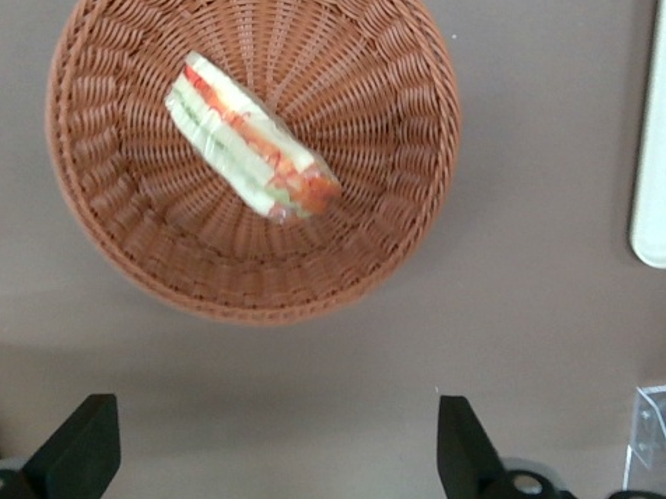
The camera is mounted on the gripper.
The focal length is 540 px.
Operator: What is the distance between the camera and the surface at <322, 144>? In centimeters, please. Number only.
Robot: 42.6
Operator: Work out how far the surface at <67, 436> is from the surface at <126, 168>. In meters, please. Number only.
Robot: 0.340
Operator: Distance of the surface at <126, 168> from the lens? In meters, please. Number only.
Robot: 0.429
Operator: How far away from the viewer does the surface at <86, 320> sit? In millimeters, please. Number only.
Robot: 490
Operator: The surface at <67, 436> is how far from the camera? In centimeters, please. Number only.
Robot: 12.4
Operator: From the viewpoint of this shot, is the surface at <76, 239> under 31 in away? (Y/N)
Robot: Y
